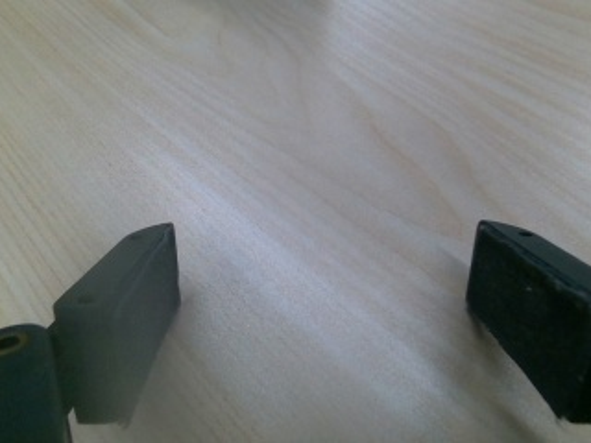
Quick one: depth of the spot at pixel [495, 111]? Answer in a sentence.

The spot at pixel [495, 111] appears at a camera distance of 5.3 inches.

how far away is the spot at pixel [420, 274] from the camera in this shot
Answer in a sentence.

From where the picture was taken, the spot at pixel [420, 274] is about 4.3 inches away.

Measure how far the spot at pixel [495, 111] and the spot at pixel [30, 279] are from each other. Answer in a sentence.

Between the spot at pixel [495, 111] and the spot at pixel [30, 279], the distance is 6.0 inches.

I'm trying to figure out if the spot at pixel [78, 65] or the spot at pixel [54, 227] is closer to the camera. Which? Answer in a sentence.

Of the spot at pixel [78, 65] and the spot at pixel [54, 227], nearest the camera position is the spot at pixel [54, 227].

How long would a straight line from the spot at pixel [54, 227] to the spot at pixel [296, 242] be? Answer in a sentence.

A string stretched from the spot at pixel [54, 227] to the spot at pixel [296, 242] would measure 2.8 inches.

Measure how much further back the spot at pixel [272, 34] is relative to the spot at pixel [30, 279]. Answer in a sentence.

The range offset of the spot at pixel [272, 34] beyond the spot at pixel [30, 279] is 1.8 inches.

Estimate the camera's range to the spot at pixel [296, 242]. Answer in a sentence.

The spot at pixel [296, 242] is at a depth of 4.5 inches.

